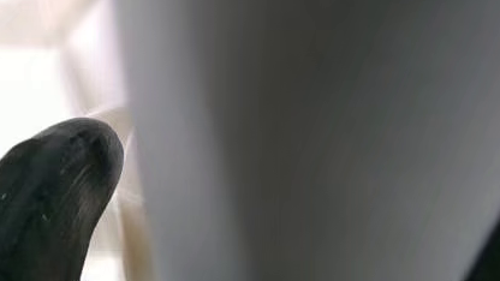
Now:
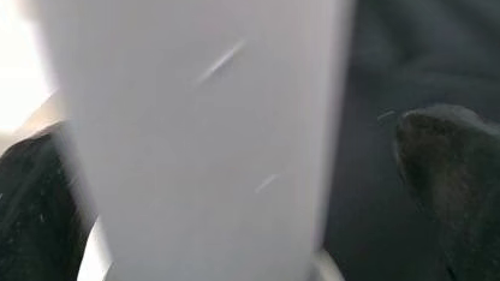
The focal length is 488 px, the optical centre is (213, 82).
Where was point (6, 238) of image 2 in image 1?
on the gripper
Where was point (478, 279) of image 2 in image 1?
on the gripper
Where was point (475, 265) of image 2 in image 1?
on the gripper
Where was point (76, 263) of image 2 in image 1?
on the gripper
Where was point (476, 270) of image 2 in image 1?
on the gripper
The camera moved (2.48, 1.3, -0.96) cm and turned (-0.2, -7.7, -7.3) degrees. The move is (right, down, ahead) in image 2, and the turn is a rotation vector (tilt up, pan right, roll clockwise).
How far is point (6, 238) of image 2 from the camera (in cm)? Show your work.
Match in image 1: it moves with the camera, so can't triangulate
Depth by eye: about 6.1 cm
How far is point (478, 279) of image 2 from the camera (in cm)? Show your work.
Match in image 1: it moves with the camera, so can't triangulate
Depth by eye: about 6.9 cm
